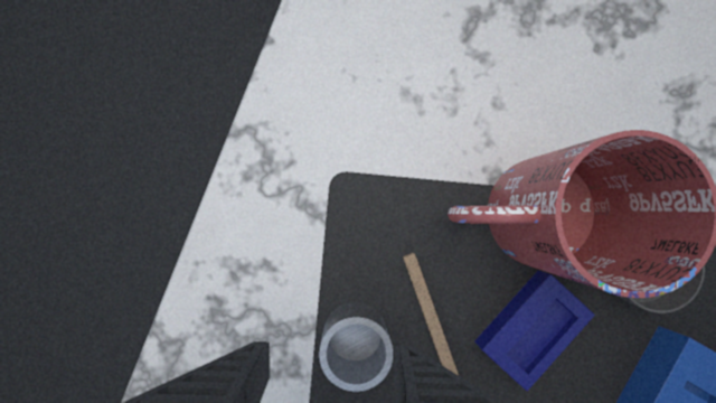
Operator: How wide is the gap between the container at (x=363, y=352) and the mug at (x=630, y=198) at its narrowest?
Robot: 3.2 in
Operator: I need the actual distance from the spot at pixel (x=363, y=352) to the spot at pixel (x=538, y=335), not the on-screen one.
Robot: 5.1 in
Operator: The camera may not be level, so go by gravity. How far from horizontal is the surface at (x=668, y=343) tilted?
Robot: 90 degrees
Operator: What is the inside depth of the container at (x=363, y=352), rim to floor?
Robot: 1.7 in
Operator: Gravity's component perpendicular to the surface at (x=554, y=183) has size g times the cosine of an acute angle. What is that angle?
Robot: 90 degrees
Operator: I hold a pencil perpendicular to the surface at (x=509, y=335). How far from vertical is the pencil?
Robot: 0 degrees
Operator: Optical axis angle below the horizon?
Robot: 88 degrees
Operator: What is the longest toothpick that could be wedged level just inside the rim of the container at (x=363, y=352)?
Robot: 1.5 in
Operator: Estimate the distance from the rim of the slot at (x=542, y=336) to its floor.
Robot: 0.3 in
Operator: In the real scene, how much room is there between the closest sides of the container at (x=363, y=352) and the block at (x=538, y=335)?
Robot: 2.6 in
